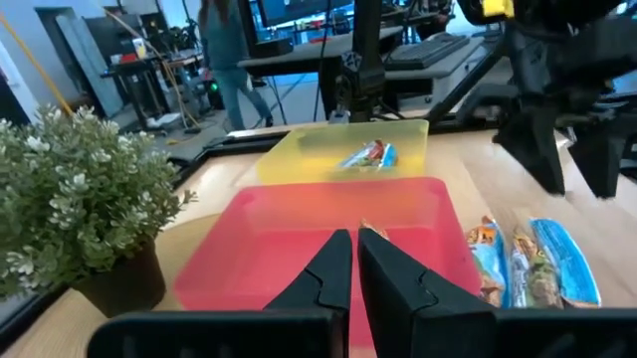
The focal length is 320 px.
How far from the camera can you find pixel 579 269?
0.910ft

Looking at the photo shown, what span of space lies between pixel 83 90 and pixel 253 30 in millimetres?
3863

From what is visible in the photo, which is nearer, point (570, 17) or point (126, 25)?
point (570, 17)

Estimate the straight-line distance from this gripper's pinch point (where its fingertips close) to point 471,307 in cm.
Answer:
5.6

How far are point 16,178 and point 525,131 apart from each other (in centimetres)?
43.2

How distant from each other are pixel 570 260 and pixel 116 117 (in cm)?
477.0

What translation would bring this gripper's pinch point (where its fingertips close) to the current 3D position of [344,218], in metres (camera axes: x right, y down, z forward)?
(0.021, 0.028, 0.310)

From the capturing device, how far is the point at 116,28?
12.589 feet

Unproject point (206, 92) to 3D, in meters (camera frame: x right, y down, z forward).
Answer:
(-1.508, -1.177, 4.228)

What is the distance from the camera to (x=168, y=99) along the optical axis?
4.05 m

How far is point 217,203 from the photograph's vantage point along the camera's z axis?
1.820 ft

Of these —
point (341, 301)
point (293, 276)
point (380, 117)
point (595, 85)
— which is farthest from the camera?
point (380, 117)

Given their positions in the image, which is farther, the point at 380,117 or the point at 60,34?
the point at 60,34

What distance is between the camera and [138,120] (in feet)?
13.28

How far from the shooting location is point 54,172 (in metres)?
0.26

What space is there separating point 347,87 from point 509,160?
0.33 m

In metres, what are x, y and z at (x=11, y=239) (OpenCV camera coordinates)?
(-0.240, 0.044, 0.248)

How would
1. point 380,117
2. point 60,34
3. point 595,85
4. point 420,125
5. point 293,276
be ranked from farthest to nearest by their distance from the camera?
point 60,34
point 380,117
point 420,125
point 293,276
point 595,85

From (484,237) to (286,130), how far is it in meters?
0.57

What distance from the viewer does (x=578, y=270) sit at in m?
0.28

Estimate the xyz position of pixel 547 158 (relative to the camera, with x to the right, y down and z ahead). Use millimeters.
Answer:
(197, -21, 277)

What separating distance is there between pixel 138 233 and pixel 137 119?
4.44 metres

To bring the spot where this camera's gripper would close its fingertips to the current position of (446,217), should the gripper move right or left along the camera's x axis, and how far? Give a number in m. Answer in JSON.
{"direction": "right", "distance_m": 0.122}

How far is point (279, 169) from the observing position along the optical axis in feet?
1.82

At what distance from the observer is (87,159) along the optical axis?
266 millimetres

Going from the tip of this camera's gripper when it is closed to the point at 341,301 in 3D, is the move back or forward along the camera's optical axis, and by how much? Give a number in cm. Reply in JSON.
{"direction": "back", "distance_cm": 4.8}

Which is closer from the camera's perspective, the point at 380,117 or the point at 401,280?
the point at 401,280
